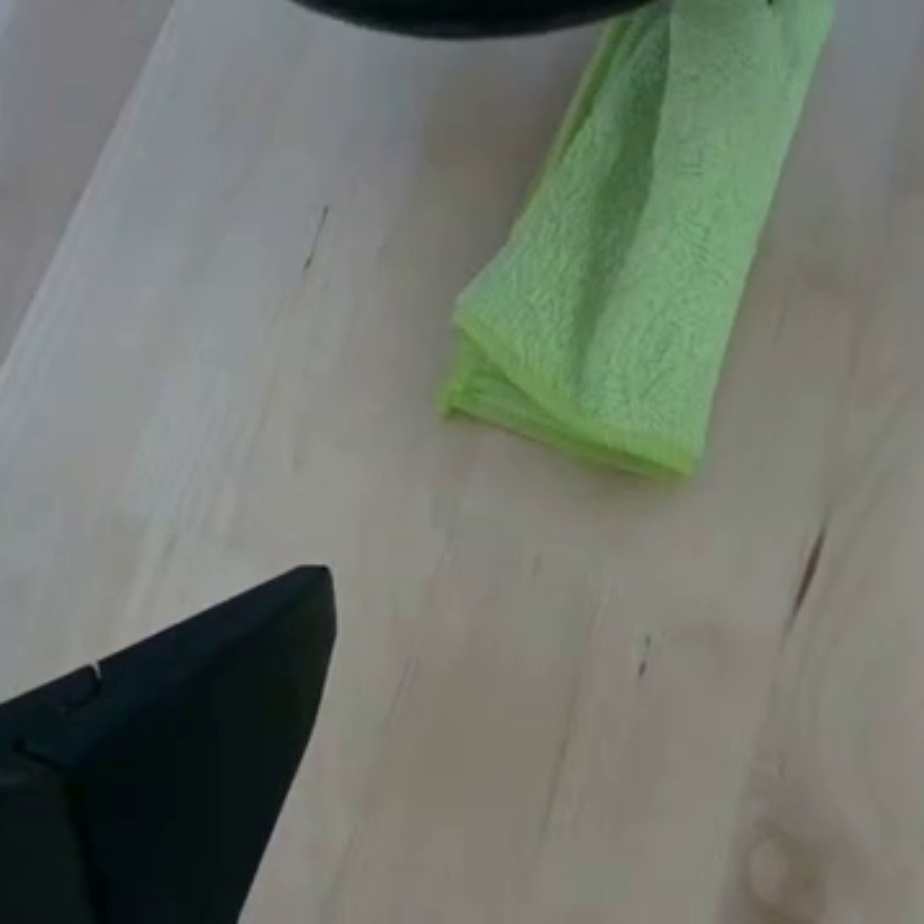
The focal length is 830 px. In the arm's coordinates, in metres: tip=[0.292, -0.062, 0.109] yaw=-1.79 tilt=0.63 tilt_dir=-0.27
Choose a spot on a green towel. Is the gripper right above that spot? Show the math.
Green towel: at (594, 311)
Spot straight below the gripper: (581, 663)
Gap right in the image ≈ 0.002 m
Gap up in the image ≈ 0.087 m
Image right, in the arm's axes = (cos(yaw), sin(yaw)) = (cos(-1.79), sin(-1.79)) = (-0.217, -0.976)
Image up, in the arm's axes = (-sin(yaw), cos(yaw)) = (0.976, -0.217)
Move = gap right × image right + gap up × image up = 0.002 × (-0.217, -0.976) + 0.087 × (0.976, -0.217) = (0.084, -0.021) m
Goal = tip + move = (0.292, -0.062) + (0.084, -0.021) = (0.376, -0.083) m
Distance to move = √(0.084² + (-0.021)²) = 0.087 m
Lined up (within 0.02 m)? 0.087 ≥ 0.02, so no
